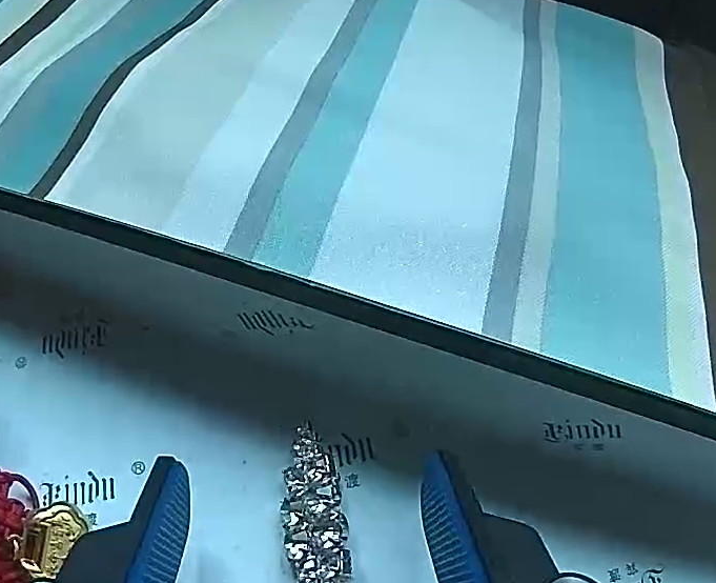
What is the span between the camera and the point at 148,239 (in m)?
0.133

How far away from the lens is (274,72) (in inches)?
8.92

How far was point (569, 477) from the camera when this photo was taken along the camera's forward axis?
0.138m

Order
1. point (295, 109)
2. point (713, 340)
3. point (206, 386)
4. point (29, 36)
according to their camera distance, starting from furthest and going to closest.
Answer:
1. point (29, 36)
2. point (295, 109)
3. point (713, 340)
4. point (206, 386)

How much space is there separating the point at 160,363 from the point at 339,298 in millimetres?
52

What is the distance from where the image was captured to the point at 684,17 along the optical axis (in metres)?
0.488

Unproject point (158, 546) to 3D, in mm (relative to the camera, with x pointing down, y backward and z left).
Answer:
(40, -93, 31)

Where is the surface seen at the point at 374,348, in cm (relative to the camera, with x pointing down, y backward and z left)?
(1.2, -13.3, -0.4)

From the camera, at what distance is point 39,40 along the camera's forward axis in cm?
26.1

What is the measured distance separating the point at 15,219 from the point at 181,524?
84mm

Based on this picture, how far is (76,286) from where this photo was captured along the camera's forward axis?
14.9 cm

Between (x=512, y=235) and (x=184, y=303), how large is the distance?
0.329 feet

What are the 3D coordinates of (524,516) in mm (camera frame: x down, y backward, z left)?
(50, -137, -38)

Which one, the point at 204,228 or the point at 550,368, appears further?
the point at 204,228

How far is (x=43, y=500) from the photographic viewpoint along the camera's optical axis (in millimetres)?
129

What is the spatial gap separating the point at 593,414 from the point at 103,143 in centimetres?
17.2

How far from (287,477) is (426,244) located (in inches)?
3.15

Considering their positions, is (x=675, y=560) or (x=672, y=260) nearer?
(x=675, y=560)

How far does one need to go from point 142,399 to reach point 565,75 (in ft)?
0.691

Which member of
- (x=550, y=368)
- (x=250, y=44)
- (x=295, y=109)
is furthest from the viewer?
(x=250, y=44)

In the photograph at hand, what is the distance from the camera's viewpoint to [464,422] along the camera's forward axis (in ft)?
0.459

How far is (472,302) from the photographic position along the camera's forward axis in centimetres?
17.6

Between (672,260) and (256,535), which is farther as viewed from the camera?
(672,260)
